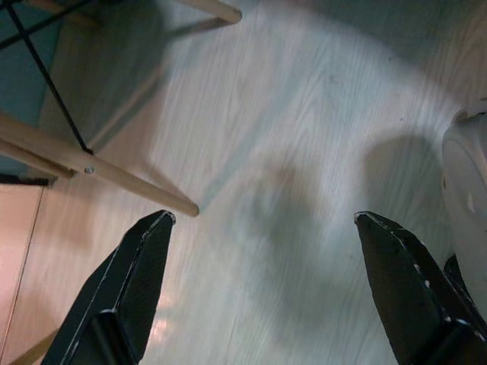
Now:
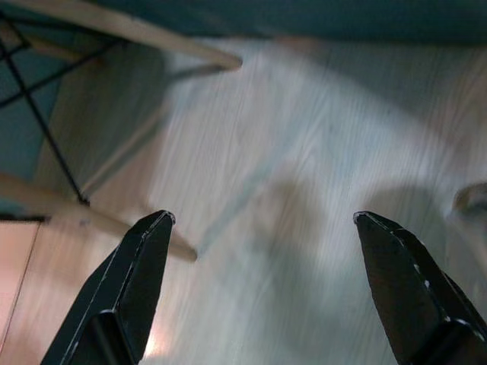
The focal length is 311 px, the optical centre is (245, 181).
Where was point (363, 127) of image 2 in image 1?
[363, 76]
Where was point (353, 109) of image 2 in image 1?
[354, 59]
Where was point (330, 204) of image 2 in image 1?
[330, 154]
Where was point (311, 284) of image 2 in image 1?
[310, 232]
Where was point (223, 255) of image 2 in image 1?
[224, 208]
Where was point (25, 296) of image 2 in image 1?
[33, 256]
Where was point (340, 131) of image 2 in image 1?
[340, 81]
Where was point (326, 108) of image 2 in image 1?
[327, 58]
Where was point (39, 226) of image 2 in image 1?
[43, 189]
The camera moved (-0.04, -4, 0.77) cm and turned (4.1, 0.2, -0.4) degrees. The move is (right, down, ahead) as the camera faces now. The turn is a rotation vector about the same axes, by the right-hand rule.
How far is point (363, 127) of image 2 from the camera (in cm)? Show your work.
Same point in image 1: (363, 76)
Lens distortion: small
Corrected for the turn = (363, 76) rotated by (-4.1, -0.2, 0.4) degrees = (360, 101)
Disparity in y = 101 - 127 = -26 px
Pixels from centre = 101 - 181 = -80 px
Depth = (focal length · move down - pixels from centre · move ahead) / disparity = (311 · (-4) - (-80) · 0.77) / (-26) = (-1244 - (-61.6)) / (-26) = -1182.4 / (-26) = 45.5 cm
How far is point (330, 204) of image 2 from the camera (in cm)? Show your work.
Same point in image 1: (330, 154)
Lens distortion: small
Corrected for the turn = (330, 154) rotated by (-4.1, -0.2, 0.4) degrees = (329, 177)
Disparity in y = 177 - 204 = -27 px
Pixels from centre = 177 - 181 = -4 px
Depth = (focal length · move down - pixels from centre · move ahead) / disparity = (311 · (-4) - (-4) · 0.77) / (-27) = (-1244 - (-3.08)) / (-27) = -1240.92 / (-27) = 46.0 cm
